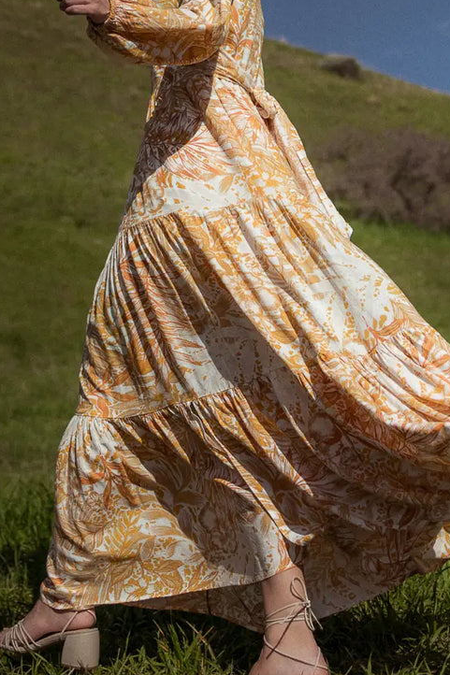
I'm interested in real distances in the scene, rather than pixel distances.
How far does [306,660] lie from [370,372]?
29.5 inches

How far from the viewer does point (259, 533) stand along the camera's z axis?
2.28 meters

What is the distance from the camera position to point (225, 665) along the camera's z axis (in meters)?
2.59

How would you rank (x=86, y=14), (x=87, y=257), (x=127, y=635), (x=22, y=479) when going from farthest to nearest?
(x=87, y=257) > (x=22, y=479) > (x=127, y=635) > (x=86, y=14)

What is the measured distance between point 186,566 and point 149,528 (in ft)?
0.48

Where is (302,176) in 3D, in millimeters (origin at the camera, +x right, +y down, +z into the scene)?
(233, -484, 2560)

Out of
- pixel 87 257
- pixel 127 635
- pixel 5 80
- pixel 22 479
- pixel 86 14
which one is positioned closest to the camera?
pixel 86 14

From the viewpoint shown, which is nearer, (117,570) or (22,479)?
(117,570)

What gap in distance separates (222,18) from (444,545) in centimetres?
156

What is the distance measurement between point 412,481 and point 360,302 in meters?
0.48

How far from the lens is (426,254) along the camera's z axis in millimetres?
16851

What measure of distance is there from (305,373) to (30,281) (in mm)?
10481

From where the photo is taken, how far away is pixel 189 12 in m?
2.23

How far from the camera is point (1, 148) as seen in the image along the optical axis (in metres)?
17.2

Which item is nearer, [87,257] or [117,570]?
[117,570]

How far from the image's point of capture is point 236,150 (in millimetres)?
2423

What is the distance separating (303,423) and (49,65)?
22.4 metres

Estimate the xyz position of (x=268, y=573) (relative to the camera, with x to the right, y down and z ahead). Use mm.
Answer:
(113, 604, 2273)

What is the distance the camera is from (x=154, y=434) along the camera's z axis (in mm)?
2406

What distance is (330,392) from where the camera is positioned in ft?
7.28

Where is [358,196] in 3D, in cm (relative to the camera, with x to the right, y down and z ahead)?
(295, -310, 1881)

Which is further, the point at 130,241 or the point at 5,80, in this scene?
the point at 5,80

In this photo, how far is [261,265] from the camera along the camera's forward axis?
231 cm
